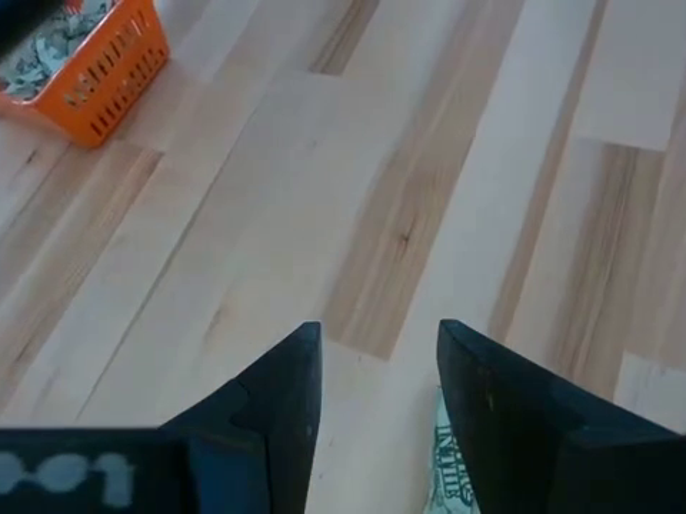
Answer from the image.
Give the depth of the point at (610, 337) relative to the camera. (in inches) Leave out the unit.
7.5
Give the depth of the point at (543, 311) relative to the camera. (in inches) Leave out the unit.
7.9
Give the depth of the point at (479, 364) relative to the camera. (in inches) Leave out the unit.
3.2
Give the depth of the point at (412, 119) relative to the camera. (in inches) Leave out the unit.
10.2
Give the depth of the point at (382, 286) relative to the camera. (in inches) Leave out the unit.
8.7
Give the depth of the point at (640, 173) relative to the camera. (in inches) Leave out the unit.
8.6
